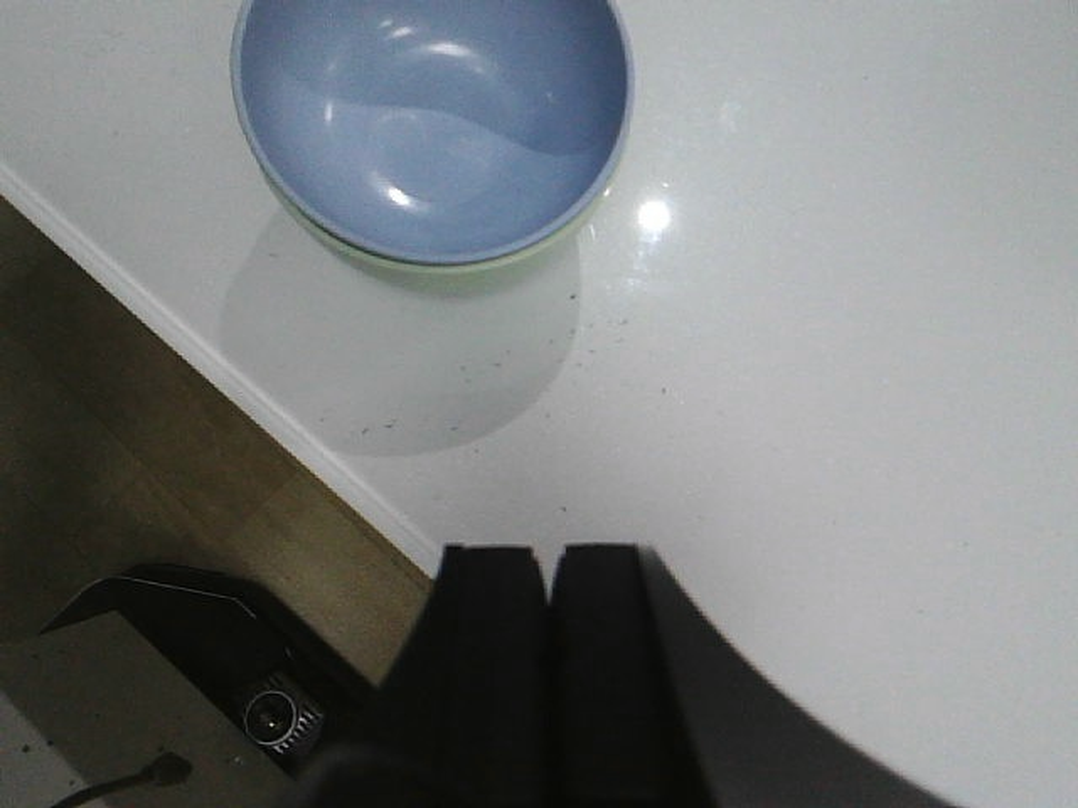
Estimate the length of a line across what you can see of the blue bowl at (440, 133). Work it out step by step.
True span ≈ 12.7 cm
Edges: (245, 132), (624, 132)
Apparent span = 624 − 245 = 379 px
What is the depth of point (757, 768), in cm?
7.1
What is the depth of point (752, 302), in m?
0.341
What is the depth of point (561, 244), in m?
0.347
